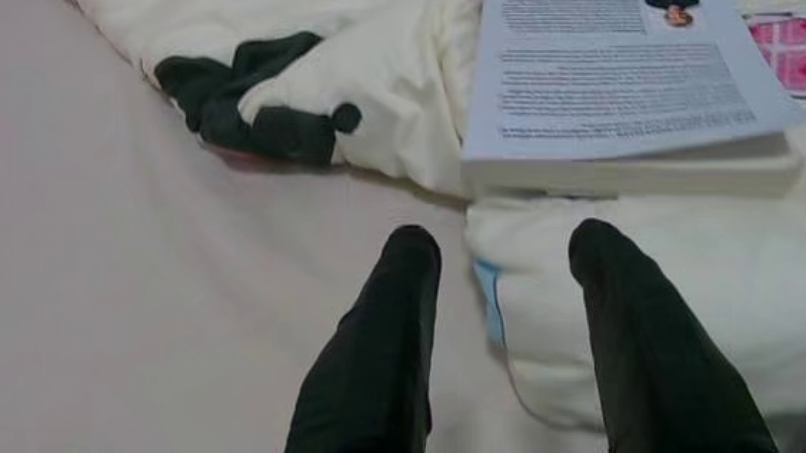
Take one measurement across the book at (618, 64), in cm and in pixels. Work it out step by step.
Real size ≈ 14.0 cm
Endpoints: (477, 66), (767, 63)
Apparent size = sqrt((767 - 477)^2 + (66 - 63)^2) = 290 px
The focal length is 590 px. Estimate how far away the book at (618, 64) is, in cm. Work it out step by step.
Distance = focal length * real size / apparent size = 590 * 14.0 / 290 = 28.5 cm
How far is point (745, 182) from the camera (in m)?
0.244
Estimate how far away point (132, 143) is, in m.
0.422
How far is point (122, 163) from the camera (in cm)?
41.0
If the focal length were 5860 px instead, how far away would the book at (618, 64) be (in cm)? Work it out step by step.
Distance = focal length * real size / apparent size = 5860 * 14.0 / 290 = 282.9 cm
